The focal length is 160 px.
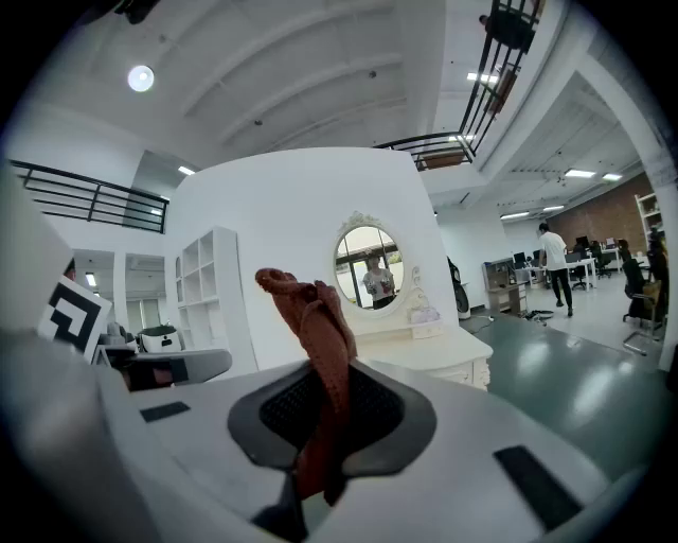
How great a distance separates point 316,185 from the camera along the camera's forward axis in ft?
3.323

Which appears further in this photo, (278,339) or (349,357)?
(278,339)

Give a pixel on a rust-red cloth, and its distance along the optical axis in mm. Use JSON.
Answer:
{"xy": [317, 340], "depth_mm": 94}

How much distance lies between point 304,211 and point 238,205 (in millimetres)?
715

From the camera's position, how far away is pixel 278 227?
3.525 ft

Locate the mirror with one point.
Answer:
(367,265)

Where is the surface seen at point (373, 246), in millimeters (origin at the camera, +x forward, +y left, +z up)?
(914, -198, 164)

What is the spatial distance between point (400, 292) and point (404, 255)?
0.663ft

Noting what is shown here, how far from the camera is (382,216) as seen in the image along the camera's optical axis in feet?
2.867

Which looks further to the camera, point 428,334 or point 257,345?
point 257,345

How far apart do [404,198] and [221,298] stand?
1.358 metres

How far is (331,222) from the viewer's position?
96.1cm

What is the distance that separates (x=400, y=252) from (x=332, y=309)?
2.699 ft

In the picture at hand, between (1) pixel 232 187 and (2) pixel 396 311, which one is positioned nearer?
(2) pixel 396 311

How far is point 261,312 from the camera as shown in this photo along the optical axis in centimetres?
109.3

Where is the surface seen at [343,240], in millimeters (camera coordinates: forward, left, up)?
(954, -25, 208)

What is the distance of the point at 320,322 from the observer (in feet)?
0.326

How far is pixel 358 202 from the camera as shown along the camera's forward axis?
0.919 meters

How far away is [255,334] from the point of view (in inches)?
43.38
